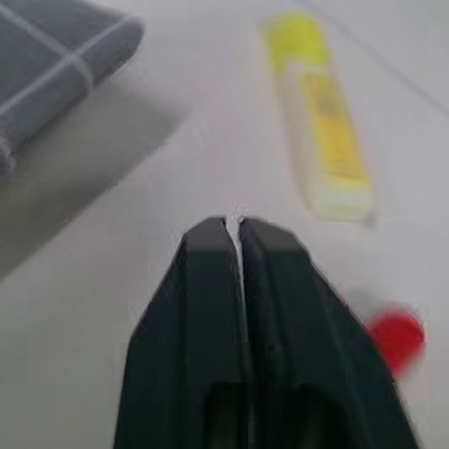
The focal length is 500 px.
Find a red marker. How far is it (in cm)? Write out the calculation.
Position in the image: (396, 336)
Endpoints: (385, 311), (413, 361)
Size in the image = √((413 - 385)² + (361 - 311)²) = 57 px
Actual size ≈ 1.6 cm
Depth = focal length · actual size / size in the image = 500 · 1.6 / 57 = 14.0 cm
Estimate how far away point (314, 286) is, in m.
0.071
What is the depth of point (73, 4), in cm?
17.4
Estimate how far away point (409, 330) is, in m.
0.145
